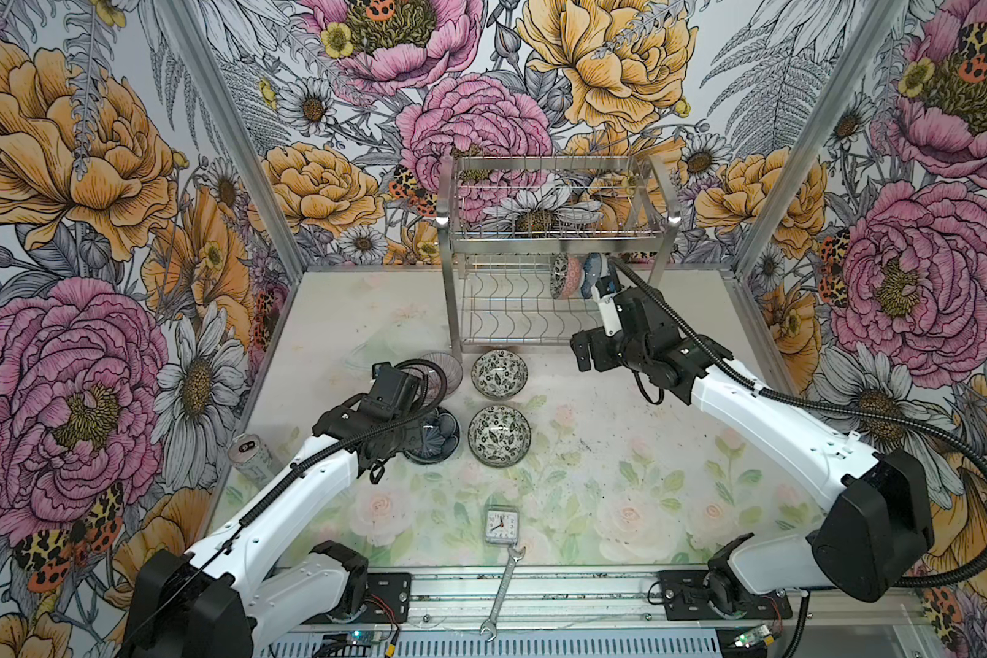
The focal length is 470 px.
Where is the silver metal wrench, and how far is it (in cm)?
(513, 557), 79.0 cm
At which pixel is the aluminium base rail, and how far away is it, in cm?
(433, 619), 74.7 cm
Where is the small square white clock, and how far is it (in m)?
(502, 520), 0.813 m
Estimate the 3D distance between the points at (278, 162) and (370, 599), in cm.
87.9
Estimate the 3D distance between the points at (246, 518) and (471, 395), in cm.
55.8
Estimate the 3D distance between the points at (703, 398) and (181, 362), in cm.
84.1
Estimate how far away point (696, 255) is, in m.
1.27
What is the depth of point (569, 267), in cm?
105.6
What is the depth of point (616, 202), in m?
1.12
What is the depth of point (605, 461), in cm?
90.5
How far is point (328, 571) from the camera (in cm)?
61.7
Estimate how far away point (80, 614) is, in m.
0.62
